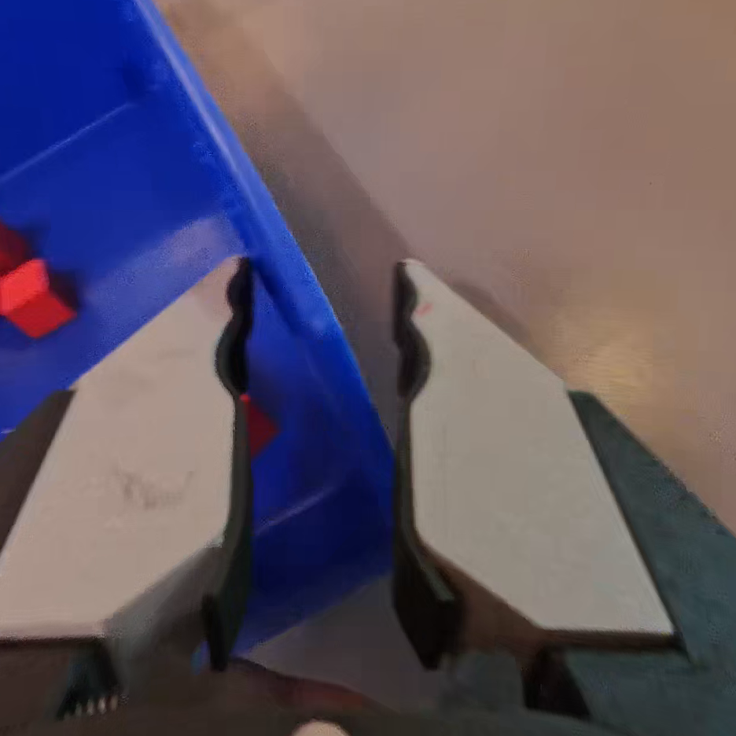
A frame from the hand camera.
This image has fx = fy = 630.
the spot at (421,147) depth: 24.9 cm
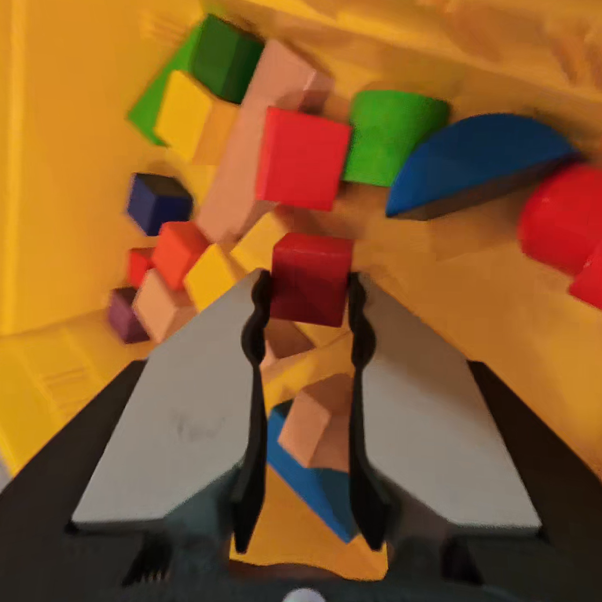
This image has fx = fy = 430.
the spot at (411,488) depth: 6.7 cm
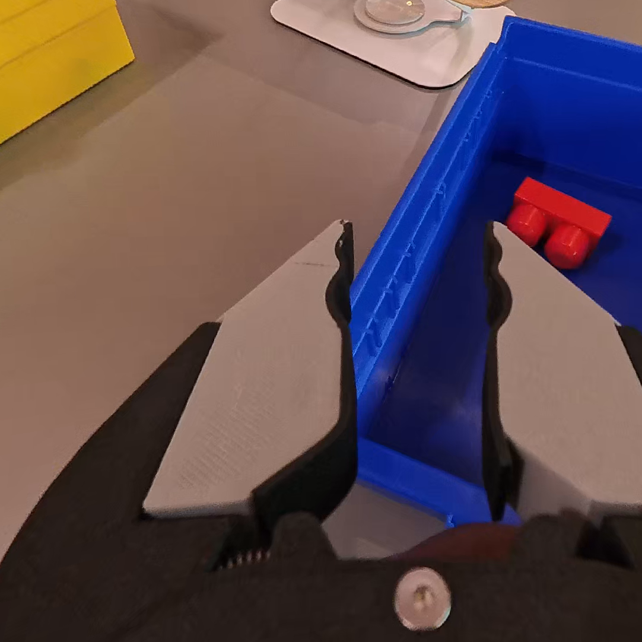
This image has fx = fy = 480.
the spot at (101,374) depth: 31.7 cm
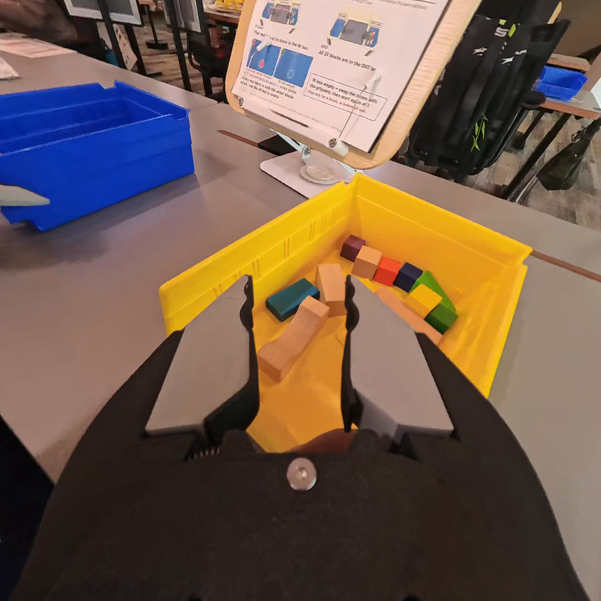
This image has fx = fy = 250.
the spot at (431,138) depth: 144.8 cm
